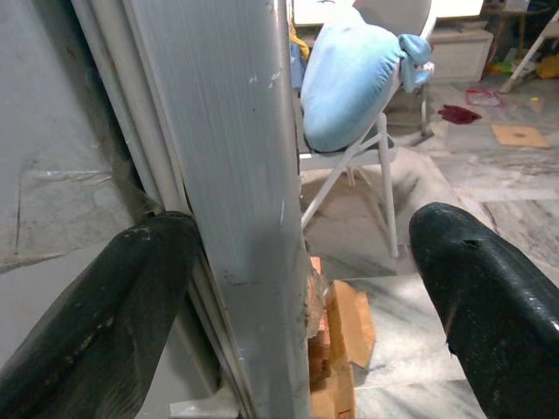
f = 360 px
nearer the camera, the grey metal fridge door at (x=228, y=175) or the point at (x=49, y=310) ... the point at (x=49, y=310)
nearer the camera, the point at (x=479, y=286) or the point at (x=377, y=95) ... the point at (x=479, y=286)
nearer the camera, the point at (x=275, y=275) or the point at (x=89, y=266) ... the point at (x=89, y=266)
